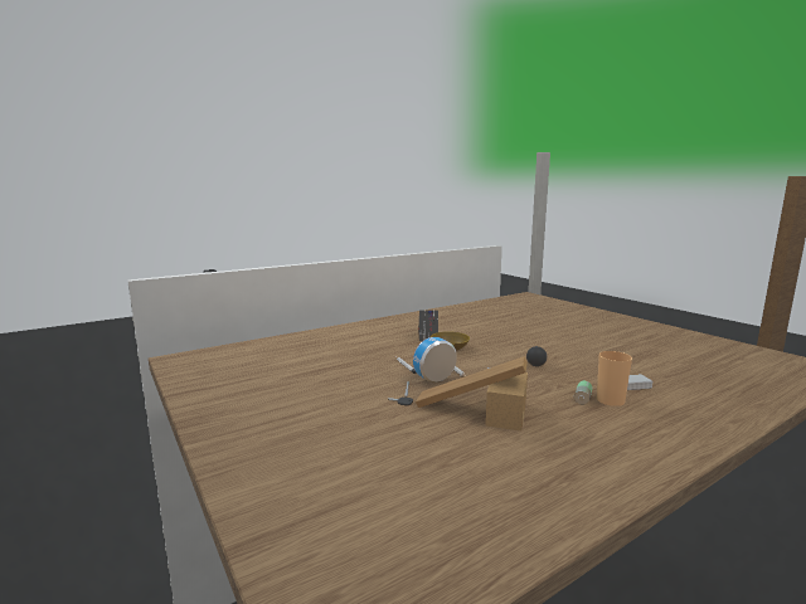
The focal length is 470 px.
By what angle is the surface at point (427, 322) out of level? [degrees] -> 90
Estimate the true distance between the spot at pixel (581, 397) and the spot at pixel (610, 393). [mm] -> 49
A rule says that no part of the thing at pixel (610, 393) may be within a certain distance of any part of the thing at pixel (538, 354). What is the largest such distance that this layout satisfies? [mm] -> 142
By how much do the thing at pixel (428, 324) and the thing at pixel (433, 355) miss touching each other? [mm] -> 209
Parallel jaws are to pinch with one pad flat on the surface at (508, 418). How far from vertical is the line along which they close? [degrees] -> 90
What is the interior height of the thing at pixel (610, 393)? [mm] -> 77
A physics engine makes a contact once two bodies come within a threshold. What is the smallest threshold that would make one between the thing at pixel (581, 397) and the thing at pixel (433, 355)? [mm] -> 224
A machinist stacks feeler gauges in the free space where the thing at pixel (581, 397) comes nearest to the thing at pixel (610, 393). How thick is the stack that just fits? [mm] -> 8
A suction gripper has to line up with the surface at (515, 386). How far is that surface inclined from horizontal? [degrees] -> 0
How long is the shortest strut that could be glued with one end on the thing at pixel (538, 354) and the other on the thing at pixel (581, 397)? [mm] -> 119
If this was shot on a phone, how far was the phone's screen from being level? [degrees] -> 76
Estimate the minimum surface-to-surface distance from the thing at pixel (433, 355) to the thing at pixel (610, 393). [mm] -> 257
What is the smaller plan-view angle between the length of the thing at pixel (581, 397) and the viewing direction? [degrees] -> 27
